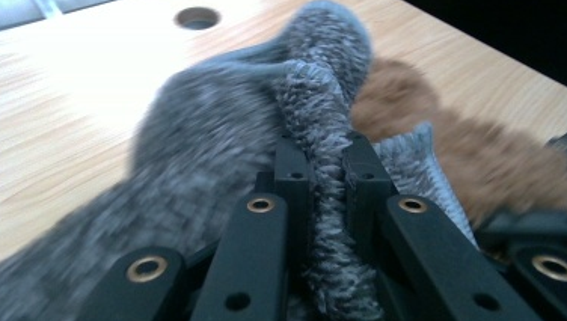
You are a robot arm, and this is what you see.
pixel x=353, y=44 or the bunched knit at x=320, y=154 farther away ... Pixel x=353, y=44.
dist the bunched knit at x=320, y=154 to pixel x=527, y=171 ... 3.3 inches.
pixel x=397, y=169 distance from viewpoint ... 4.3 inches.
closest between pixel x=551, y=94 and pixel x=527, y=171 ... Pixel x=527, y=171.
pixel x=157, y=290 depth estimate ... 2.2 inches.
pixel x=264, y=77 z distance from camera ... 4.7 inches.
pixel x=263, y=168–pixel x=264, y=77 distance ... 1.4 inches.
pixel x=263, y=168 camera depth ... 4.1 inches.
